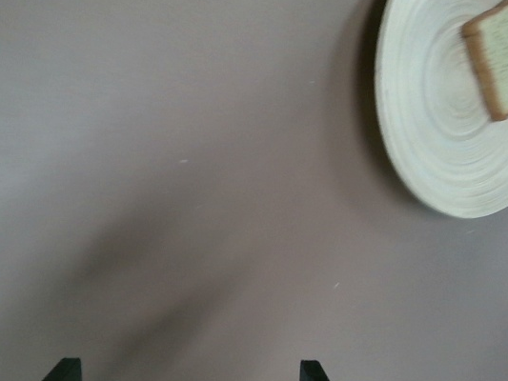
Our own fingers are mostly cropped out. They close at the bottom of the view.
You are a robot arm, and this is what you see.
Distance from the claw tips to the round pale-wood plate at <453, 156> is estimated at 387 mm.
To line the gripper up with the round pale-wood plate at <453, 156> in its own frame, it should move 271 mm right and 119 mm up.
